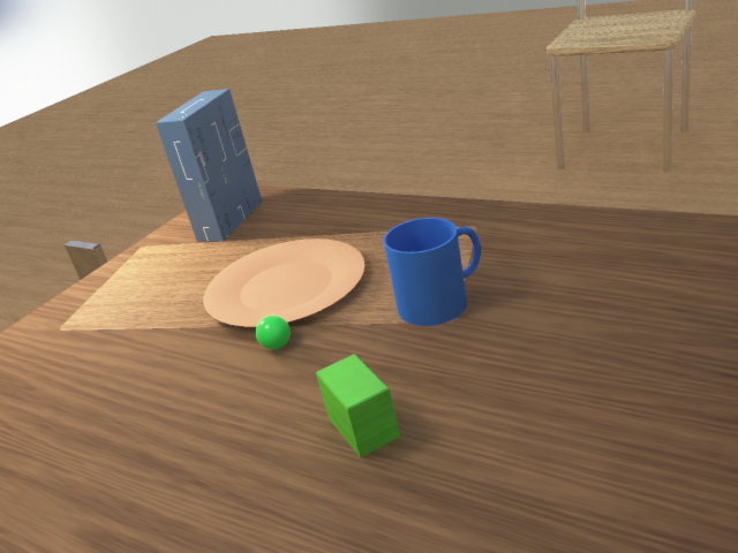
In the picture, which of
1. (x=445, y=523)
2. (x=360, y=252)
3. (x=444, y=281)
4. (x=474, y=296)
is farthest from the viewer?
(x=360, y=252)

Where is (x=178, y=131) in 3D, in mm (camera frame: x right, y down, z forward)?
(-297, -225, 1119)

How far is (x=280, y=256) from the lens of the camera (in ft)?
3.606

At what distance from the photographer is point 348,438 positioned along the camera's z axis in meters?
0.718

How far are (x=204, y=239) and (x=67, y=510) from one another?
1.905 ft

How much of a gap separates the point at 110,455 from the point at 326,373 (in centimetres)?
26.5

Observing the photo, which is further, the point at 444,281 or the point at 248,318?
the point at 248,318

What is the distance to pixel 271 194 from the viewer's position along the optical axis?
1352 millimetres

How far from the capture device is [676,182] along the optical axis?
2.462m

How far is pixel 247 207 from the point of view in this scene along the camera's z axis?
127.9 centimetres

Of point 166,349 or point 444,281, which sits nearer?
point 444,281

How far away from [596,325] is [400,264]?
0.769ft

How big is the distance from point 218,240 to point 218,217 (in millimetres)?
41

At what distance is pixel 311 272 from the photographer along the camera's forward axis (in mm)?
1047

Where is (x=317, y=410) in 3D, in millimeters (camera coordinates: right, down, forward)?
(-56, 146, 783)

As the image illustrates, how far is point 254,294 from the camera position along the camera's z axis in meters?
1.024

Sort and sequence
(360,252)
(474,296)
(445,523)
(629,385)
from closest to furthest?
1. (445,523)
2. (629,385)
3. (474,296)
4. (360,252)

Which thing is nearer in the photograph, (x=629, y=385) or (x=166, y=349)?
(x=629, y=385)

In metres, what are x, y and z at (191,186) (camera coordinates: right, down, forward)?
(-0.288, -0.147, 1.167)

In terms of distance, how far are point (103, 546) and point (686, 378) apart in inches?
23.11

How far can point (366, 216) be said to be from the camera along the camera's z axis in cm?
118.9

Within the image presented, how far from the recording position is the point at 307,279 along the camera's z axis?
3.386 ft

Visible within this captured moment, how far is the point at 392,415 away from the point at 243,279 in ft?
1.427
